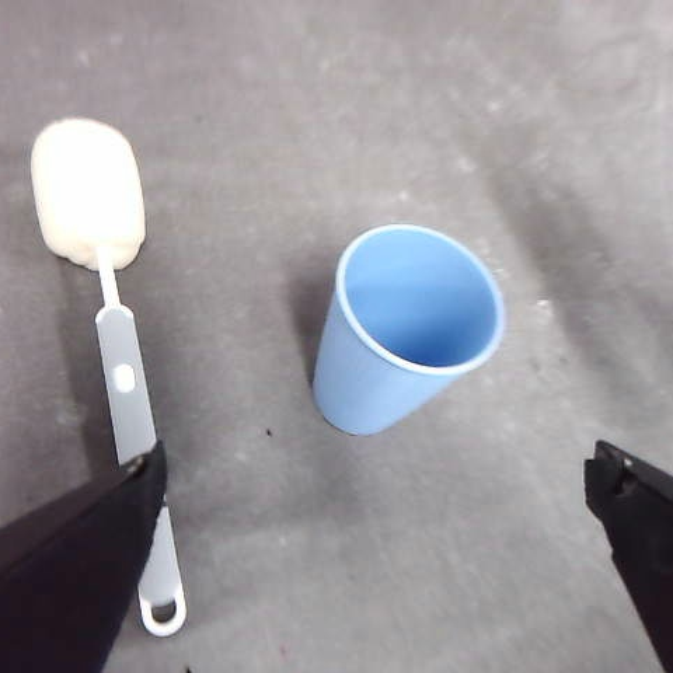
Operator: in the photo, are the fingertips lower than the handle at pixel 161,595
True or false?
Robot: False.
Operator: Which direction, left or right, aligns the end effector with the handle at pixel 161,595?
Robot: left
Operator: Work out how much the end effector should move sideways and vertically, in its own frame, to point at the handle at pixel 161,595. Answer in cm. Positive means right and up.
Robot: -10.0, -14.3
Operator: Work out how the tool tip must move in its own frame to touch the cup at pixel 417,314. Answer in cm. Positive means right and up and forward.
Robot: +2.1, -4.3, +22.9
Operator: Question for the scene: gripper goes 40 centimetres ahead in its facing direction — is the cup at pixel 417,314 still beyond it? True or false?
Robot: False.
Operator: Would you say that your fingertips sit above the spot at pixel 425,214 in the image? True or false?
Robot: False.
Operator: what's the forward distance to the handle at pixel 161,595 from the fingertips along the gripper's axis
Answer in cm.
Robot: 12.0
